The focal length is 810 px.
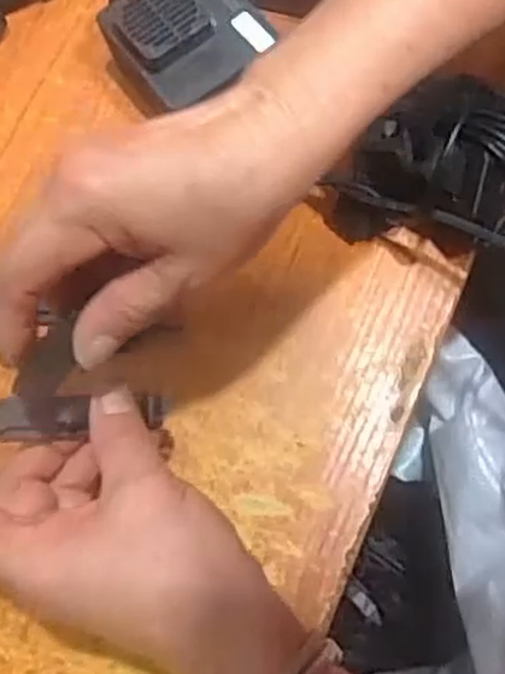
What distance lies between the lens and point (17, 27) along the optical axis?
48.2 cm

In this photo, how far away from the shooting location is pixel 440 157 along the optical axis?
0.374 m

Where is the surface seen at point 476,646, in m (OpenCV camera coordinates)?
(0.127, 0.172, 0.460)

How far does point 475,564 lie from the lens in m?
0.483

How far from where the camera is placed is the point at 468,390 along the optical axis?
20.10 inches

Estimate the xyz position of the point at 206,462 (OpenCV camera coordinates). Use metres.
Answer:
(-0.021, 0.060, 0.411)

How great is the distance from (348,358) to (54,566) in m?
0.176

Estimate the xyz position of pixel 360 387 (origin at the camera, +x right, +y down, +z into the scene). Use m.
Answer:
(0.057, 0.025, 0.414)

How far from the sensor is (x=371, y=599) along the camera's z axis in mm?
693

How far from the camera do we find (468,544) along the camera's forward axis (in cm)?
49.3

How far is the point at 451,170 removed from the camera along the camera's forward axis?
0.376m

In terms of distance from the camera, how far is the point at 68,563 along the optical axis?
0.313 m

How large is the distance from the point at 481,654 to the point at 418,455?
0.161 meters

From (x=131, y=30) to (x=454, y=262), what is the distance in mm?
207

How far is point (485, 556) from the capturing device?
48.0 cm

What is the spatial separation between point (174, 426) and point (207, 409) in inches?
0.73

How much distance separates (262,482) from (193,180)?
0.176m
